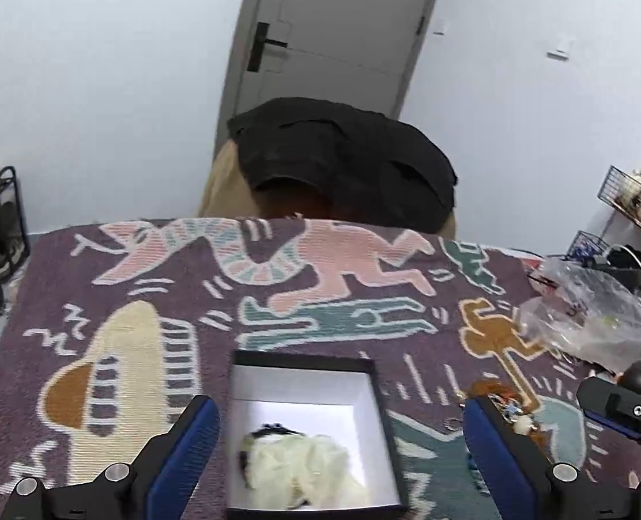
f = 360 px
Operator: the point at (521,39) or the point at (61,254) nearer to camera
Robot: The point at (61,254).
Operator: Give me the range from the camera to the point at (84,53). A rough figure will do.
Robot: Roughly 1064 mm.
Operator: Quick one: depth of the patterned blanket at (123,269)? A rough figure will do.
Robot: Roughly 358 mm.
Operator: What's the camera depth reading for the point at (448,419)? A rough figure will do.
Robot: Roughly 281 mm.
